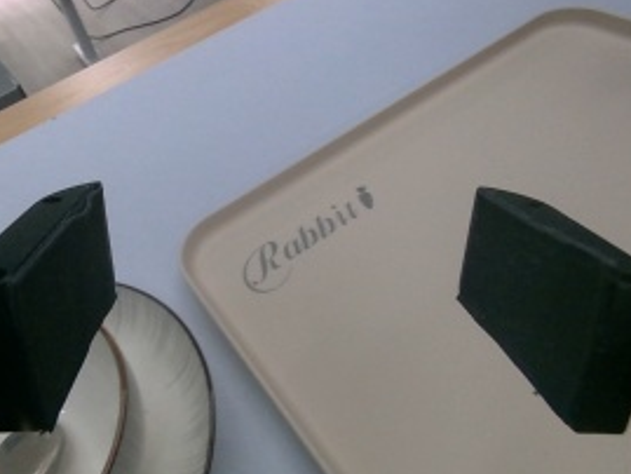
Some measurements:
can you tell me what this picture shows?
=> a gripper's two dark fingers are above a light table with a beige tray that says rabbit and some round dishes at the lower left.
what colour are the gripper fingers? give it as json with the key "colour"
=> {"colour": "black"}
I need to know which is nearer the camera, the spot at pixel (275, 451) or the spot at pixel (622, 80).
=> the spot at pixel (275, 451)
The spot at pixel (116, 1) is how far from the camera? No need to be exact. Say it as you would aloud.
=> eighty-nine inches
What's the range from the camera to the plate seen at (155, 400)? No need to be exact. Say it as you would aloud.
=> ten inches
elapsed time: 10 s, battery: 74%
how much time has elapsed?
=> 10 seconds have elapsed.
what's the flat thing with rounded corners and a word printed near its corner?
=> a tray
